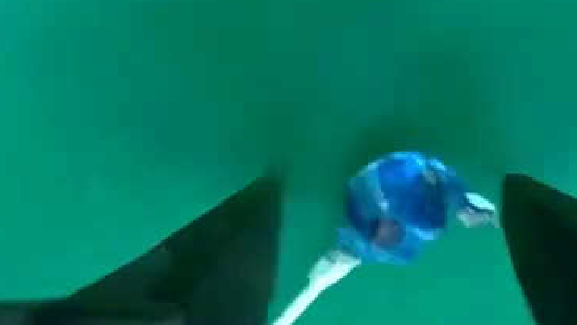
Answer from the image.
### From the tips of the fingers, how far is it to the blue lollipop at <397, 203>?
Roughly 8 millimeters.

